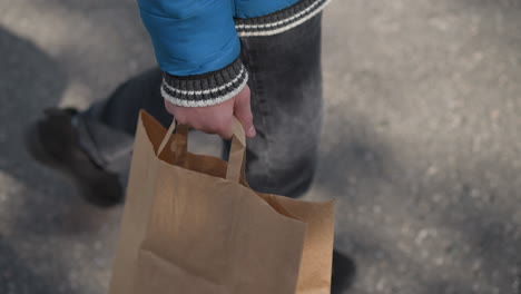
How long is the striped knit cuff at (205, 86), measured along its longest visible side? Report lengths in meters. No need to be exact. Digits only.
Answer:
0.11
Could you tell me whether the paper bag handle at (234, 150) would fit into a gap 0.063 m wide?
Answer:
No
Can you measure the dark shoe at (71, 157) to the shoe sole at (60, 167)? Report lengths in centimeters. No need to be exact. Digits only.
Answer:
6
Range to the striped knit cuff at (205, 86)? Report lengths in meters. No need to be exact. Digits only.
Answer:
1.09
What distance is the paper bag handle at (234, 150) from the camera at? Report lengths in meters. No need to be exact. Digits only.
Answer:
1.11
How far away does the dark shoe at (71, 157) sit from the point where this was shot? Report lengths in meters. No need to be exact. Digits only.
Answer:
1.58
